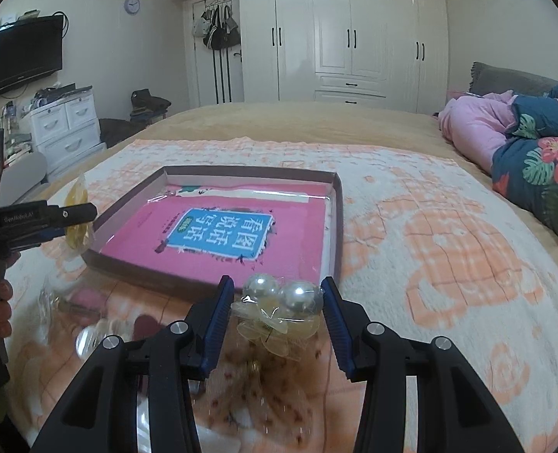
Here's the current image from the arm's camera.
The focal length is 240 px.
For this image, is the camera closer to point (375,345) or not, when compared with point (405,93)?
Yes.
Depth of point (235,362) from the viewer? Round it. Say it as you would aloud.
Thirteen centimetres.
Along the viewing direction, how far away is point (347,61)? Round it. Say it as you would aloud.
One hundred ninety-seven centimetres.
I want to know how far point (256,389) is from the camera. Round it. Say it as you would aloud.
Twelve centimetres.
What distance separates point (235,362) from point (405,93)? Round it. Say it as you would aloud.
Two hundred eighty-one centimetres.
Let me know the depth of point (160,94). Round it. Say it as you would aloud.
Two hundred twenty-four centimetres.
